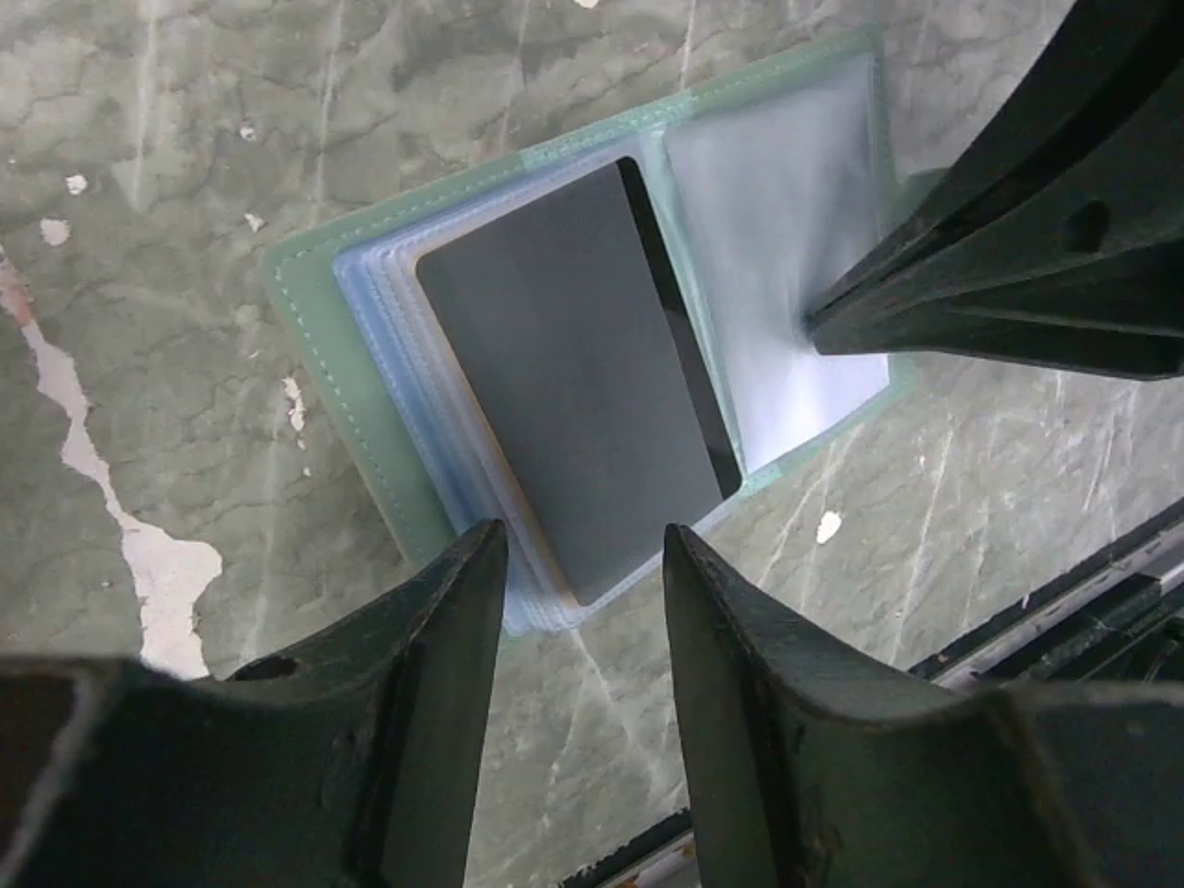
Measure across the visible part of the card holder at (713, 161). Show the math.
Real size ≈ 10.4 cm
Edges: (564, 138), (709, 526)
Size in pixels = √((709 - 564)² + (526 - 138)²) = 414 px
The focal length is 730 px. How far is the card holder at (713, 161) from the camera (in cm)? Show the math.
Depth = focal length × real size / size in pixels = 730 × 10.4 / 414 = 18.3 cm
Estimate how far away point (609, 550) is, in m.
0.178
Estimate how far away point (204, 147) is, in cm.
12.7
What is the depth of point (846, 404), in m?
0.214
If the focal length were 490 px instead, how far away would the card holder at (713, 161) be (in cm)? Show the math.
Depth = focal length × real size / size in pixels = 490 × 10.4 / 414 = 12.3 cm
